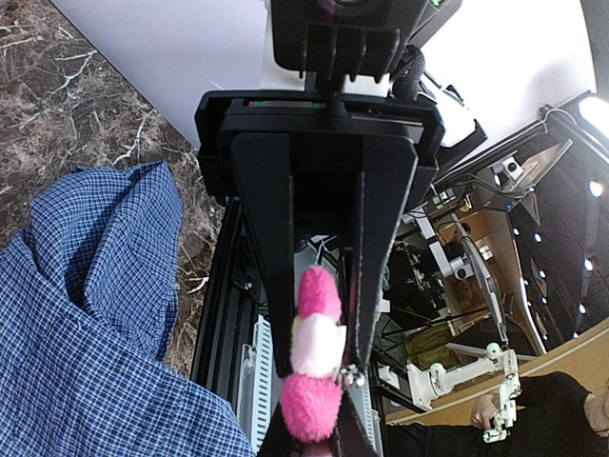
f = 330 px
Looking through the camera, the point at (68, 81) is about 0.397 metres away.
Looking through the camera, the point at (460, 347) is about 2.711 metres away.
Looking through the camera, the point at (224, 257) is about 0.576 metres away.
Looking through the camera, the point at (524, 295) is about 4.432 metres away.
Looking through the camera, the point at (50, 284) is about 0.197 metres away.
Looking through the camera, the point at (157, 427) is about 0.187 metres away.
The camera is separated from the point at (369, 383) by 0.784 metres.
The straight-line distance between the point at (224, 257) and the point at (524, 295) is 5.548 metres.
